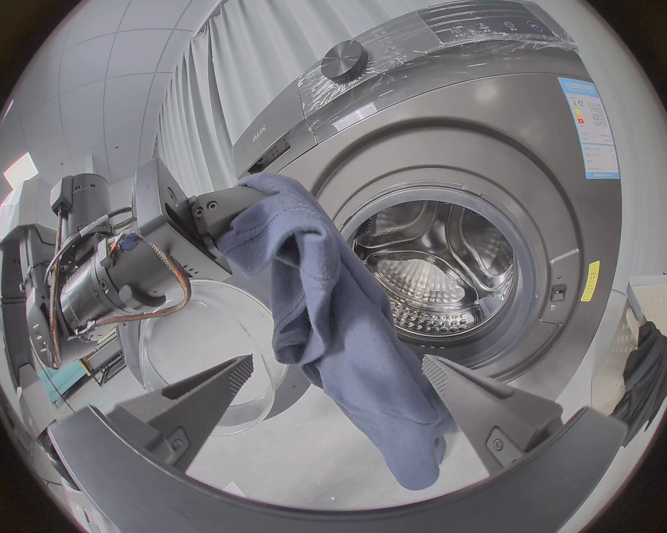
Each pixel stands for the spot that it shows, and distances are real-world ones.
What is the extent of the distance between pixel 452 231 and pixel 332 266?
459 mm

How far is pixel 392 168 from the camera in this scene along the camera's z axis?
197 millimetres

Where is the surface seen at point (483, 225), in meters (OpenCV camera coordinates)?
(0.381, -0.104, 0.377)

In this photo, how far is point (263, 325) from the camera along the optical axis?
0.290 meters

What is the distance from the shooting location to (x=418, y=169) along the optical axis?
0.597 feet

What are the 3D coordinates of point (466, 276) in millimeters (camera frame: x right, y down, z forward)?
(378, 30, 448)

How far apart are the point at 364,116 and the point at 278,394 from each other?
508 mm

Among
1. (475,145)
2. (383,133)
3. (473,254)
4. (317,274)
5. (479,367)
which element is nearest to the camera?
(317,274)

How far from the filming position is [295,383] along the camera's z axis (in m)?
0.345

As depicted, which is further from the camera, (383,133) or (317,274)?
(383,133)

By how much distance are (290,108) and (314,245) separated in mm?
257

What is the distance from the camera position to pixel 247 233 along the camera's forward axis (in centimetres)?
9.9

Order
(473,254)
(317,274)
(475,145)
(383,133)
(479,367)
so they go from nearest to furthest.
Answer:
(317,274)
(475,145)
(383,133)
(479,367)
(473,254)

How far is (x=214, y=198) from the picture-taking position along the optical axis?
9.6cm

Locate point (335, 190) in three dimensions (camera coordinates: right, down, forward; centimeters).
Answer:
(0.1, -10.9, 25.0)

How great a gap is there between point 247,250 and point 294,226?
1.41 inches

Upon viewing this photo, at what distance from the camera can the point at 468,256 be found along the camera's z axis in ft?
1.385

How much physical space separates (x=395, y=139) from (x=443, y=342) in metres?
0.363

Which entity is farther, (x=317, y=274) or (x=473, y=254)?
(x=473, y=254)

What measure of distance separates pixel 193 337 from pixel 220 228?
0.868 ft

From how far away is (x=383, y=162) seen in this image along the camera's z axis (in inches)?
7.79

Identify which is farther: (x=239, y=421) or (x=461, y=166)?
(x=239, y=421)

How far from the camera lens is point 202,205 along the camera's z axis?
93 mm
